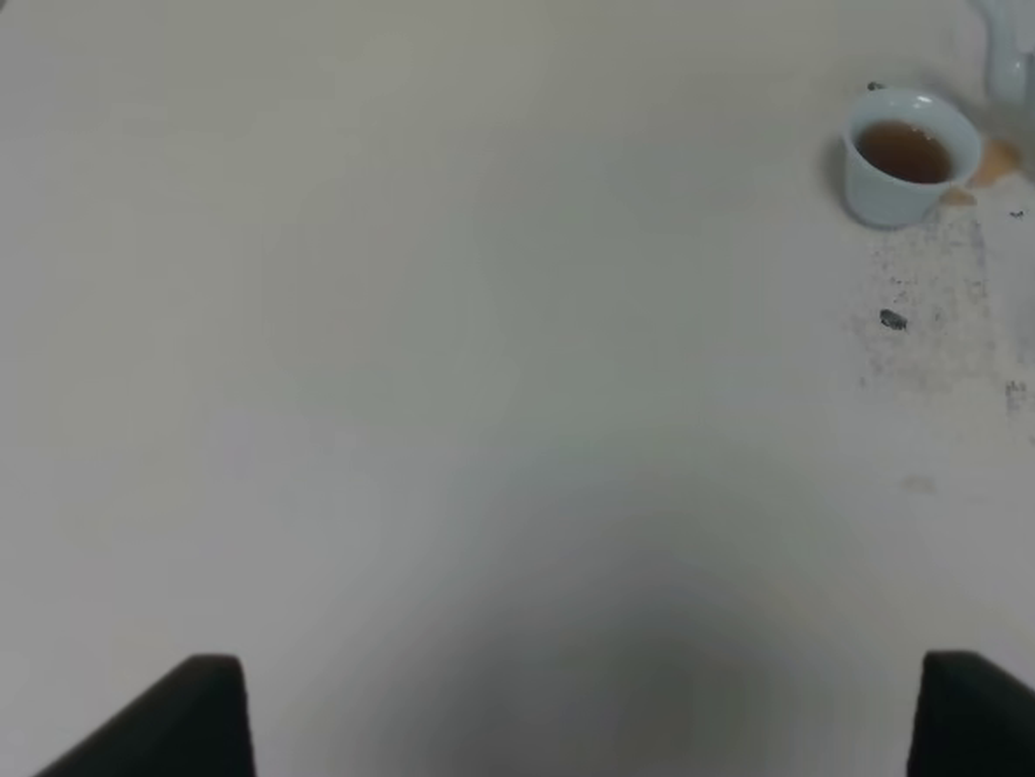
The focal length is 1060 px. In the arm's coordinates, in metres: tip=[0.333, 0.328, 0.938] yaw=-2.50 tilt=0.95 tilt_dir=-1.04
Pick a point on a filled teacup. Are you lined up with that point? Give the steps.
Filled teacup: pixel (908, 154)
Spot straight below the gripper: below the picture
Gap right in the picture ~ 0.181 m
Gap up in the picture ~ 0.307 m
Picture right, in the arm's axes = (cos(yaw), sin(yaw)) = (cos(-2.50), sin(-2.50)) = (-0.801, -0.598)
Picture up, in the arm's axes = (-sin(yaw), cos(yaw)) = (0.598, -0.801)
Move = gap right * picture right + gap up * picture up = 0.181 * (-0.801, -0.598) + 0.307 * (0.598, -0.801) = (0.039, -0.354) m
Goal = tip + move = (0.333, 0.328) + (0.039, -0.354) = (0.372, -0.026) m
Distance to move = sqrt(0.039**2 + (-0.354)**2) = 0.356 m
Lined up (within 0.02 m)? 0.356 >= 0.02, so no
